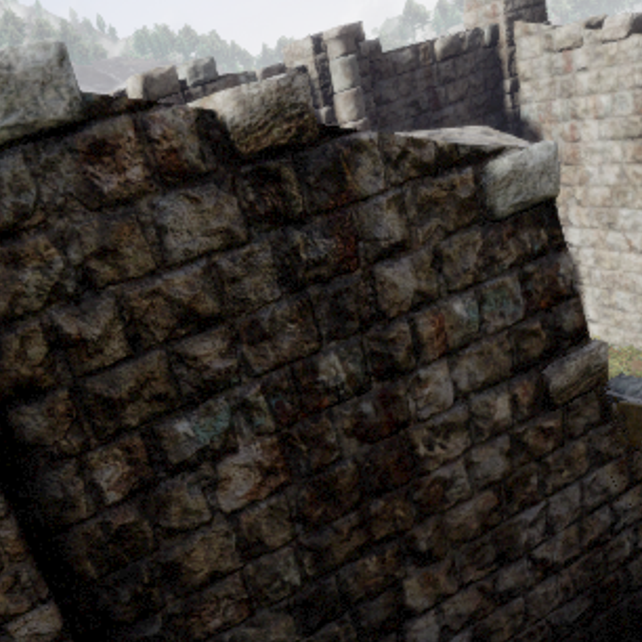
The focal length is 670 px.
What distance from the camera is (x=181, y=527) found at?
471 cm

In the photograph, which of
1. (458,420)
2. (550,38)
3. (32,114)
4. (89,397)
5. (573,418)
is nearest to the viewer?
(32,114)

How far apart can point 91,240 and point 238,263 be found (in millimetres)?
987

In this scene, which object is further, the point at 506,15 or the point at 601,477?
the point at 506,15

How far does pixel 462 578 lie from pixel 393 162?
152 inches

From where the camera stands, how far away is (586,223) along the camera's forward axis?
16.5 meters

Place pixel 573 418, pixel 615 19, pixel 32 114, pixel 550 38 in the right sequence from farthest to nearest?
pixel 550 38
pixel 615 19
pixel 573 418
pixel 32 114

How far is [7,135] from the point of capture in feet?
12.2

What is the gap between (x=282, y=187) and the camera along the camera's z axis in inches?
184

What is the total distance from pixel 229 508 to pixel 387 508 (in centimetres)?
147

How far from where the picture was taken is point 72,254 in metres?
4.05

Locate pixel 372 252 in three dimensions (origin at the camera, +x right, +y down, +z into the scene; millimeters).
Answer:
(361, -478, 5133)

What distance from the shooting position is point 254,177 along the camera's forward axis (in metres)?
4.57

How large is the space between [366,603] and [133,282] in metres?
3.49

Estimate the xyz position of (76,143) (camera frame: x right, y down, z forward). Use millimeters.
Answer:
(-1443, -1017, 3976)

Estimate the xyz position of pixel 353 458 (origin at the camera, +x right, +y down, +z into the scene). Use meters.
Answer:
(0.25, 1.13, 5.38)

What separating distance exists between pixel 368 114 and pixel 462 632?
1164 centimetres

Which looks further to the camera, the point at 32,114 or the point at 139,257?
the point at 139,257

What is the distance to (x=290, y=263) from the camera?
4.81 m

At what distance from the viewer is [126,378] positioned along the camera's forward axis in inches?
171

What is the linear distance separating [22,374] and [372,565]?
336 centimetres

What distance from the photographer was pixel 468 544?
6214 mm

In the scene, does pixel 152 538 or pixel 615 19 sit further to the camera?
pixel 615 19
